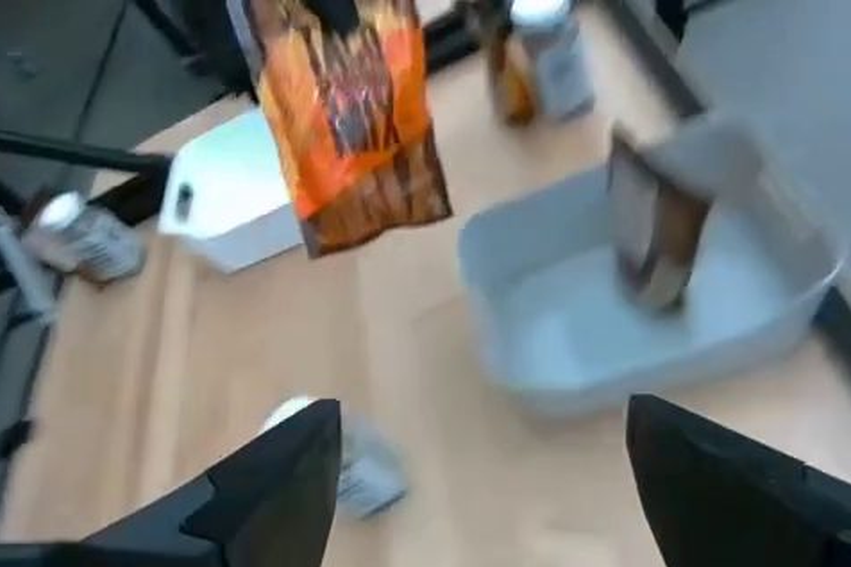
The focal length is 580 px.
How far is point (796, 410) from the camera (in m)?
0.328
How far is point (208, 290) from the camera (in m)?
0.614
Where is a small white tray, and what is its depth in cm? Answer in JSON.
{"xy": [578, 349], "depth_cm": 40.3}
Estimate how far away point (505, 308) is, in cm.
44.5
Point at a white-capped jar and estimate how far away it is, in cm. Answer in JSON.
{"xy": [555, 83], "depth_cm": 48.5}
